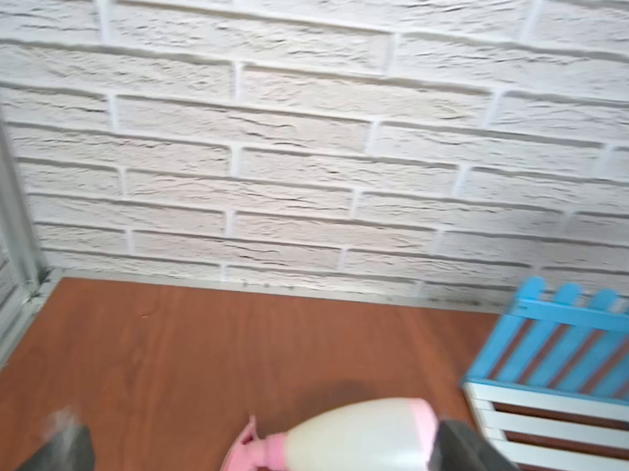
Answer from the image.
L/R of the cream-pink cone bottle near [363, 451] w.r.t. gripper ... Right.
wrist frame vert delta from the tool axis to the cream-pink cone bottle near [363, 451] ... Down 9 in.
